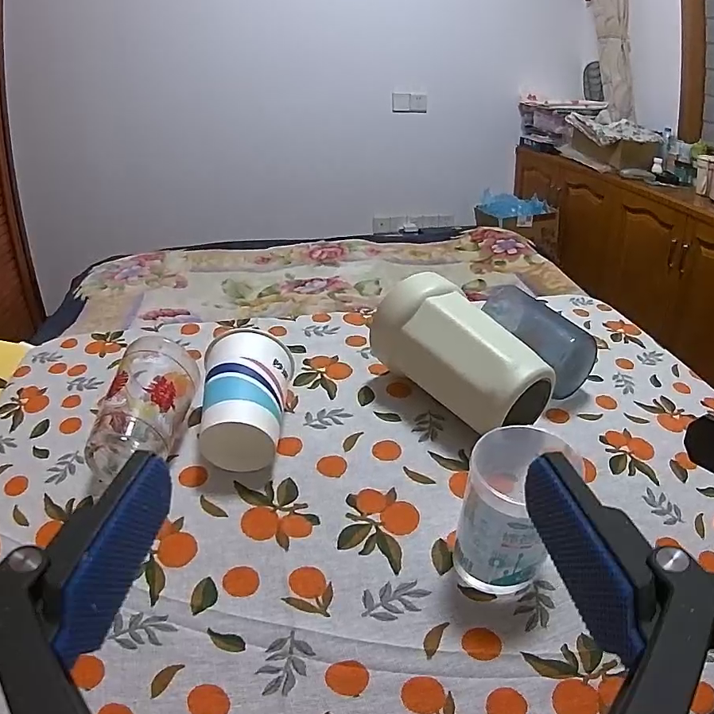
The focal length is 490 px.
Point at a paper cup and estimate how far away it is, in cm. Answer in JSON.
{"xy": [250, 366], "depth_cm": 32.6}
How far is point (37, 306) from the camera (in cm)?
119.3
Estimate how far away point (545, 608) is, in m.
0.22
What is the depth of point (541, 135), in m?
2.13
